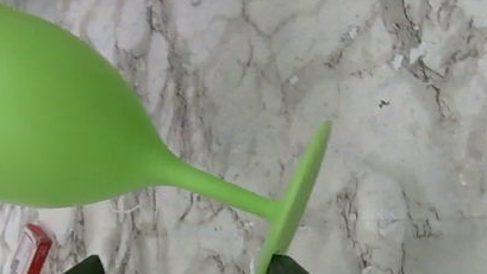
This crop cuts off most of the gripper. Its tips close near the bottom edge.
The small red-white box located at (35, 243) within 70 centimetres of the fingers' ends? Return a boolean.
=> True
